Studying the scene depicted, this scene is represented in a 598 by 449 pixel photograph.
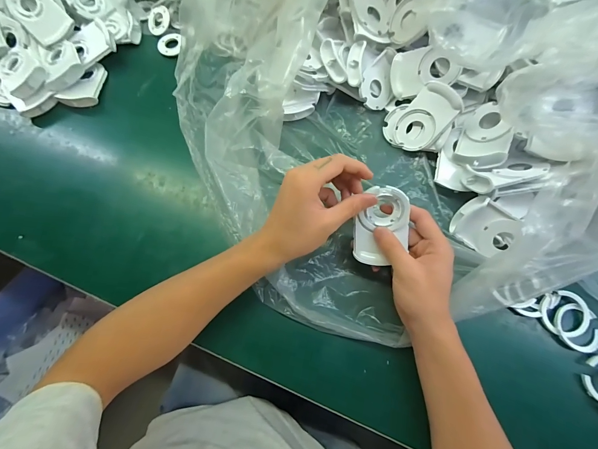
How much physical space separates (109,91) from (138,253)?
276 mm

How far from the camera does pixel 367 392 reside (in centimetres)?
31.2

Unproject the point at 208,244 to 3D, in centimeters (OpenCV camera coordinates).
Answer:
(-11.5, 2.5, 36.2)

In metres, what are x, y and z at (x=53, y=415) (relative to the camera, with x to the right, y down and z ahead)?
(-0.196, 0.152, 0.227)

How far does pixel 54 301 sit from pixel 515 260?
134.9 cm

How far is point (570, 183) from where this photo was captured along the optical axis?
30.5 centimetres

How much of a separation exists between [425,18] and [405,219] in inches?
10.45

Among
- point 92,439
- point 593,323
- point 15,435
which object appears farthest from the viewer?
point 593,323

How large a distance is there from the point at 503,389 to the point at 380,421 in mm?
142

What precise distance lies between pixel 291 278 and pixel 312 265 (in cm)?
3.1

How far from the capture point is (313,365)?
0.33 metres

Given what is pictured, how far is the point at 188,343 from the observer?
30.2 cm

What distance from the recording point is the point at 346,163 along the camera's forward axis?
0.28 metres

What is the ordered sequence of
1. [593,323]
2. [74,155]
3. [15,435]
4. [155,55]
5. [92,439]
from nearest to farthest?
[15,435] → [92,439] → [593,323] → [74,155] → [155,55]

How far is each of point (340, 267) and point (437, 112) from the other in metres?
0.23

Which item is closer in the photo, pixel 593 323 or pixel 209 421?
pixel 593 323

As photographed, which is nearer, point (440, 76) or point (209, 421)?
point (440, 76)

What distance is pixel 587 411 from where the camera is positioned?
0.30 m

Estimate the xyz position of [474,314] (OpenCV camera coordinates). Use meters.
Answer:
(0.201, 0.103, 0.326)

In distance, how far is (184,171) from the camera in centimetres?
39.8

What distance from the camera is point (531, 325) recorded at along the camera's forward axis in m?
0.33

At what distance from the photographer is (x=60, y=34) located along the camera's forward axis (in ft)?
1.42
